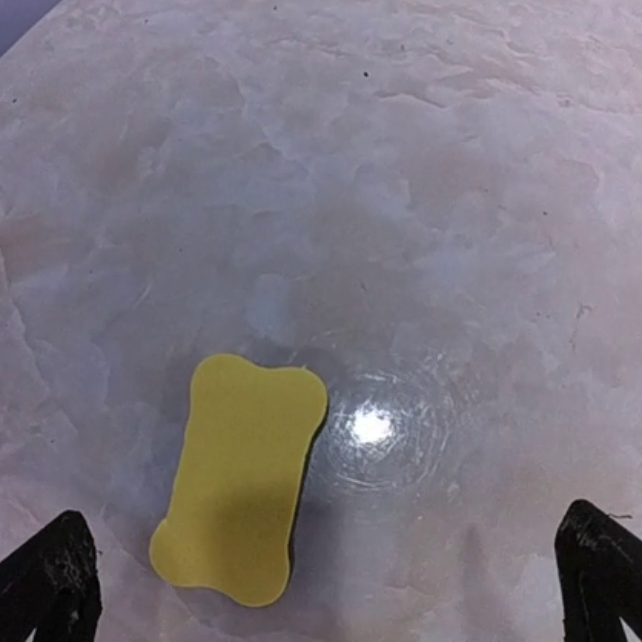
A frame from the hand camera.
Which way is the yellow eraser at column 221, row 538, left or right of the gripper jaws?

Should be left.

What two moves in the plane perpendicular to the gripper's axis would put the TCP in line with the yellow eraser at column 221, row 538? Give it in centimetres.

Shift 2.7 centimetres to the left and 3.6 centimetres down.

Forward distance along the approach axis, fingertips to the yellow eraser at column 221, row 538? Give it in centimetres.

Approximately 2.7 centimetres.

